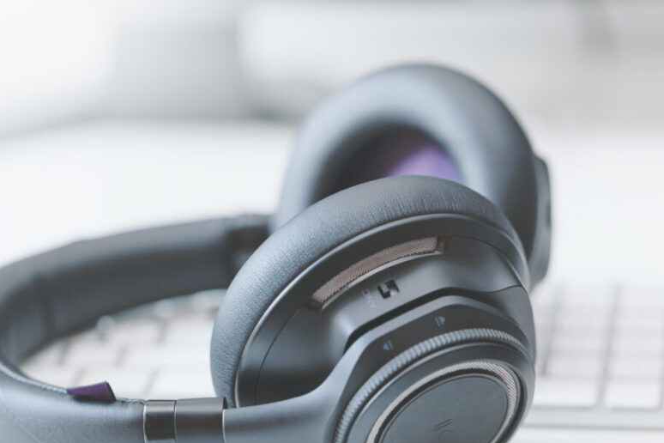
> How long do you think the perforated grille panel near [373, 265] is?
close to 4.0 cm
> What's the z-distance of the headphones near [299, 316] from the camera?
The camera is 47.8 cm from the headphones near [299, 316].
